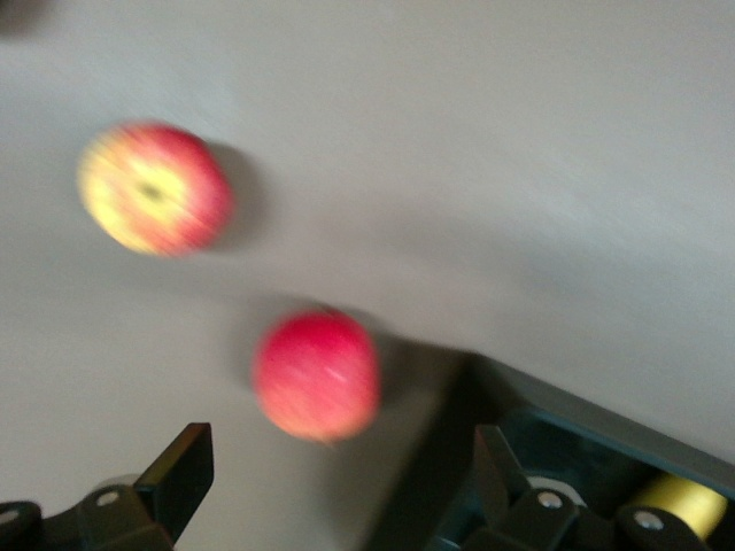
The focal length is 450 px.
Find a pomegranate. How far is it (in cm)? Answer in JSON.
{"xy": [316, 374], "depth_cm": 24.6}
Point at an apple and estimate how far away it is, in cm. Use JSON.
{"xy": [155, 189], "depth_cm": 22.8}
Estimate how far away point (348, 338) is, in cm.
25.8
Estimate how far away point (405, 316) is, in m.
0.314
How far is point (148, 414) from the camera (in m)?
0.320
